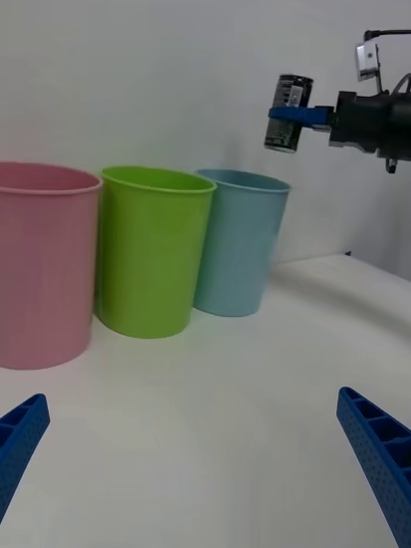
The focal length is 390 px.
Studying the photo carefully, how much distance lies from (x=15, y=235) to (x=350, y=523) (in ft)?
1.33

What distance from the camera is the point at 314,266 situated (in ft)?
3.00

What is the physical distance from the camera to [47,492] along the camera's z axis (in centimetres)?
31.4

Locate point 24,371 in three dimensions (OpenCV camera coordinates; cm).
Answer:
(-21.0, 11.2, 44.2)

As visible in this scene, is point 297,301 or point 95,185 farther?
point 297,301

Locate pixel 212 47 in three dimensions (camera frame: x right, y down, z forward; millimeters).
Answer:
(10, -331, 584)

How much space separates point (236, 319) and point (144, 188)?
0.906 feet

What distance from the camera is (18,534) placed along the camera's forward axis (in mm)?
283

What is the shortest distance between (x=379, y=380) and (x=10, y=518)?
1.479 ft

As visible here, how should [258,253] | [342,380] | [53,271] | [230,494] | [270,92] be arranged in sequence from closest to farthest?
1. [230,494]
2. [53,271]
3. [342,380]
4. [258,253]
5. [270,92]

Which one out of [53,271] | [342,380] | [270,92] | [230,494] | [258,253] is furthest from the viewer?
[270,92]

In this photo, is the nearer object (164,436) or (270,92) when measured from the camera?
(164,436)

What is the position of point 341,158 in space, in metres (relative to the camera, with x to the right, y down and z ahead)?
(0.301, -0.254, 0.882)

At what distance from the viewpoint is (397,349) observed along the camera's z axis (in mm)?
605

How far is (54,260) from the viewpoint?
0.41 metres

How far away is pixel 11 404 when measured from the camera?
15.42 inches

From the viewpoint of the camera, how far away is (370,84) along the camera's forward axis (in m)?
0.81

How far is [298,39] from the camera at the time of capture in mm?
675

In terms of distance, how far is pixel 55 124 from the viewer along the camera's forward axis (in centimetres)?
49.8

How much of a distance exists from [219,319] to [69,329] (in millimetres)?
248

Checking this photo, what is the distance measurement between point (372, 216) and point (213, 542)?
38.21 inches

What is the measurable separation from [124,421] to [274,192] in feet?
1.16

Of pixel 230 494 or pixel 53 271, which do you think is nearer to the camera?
pixel 230 494
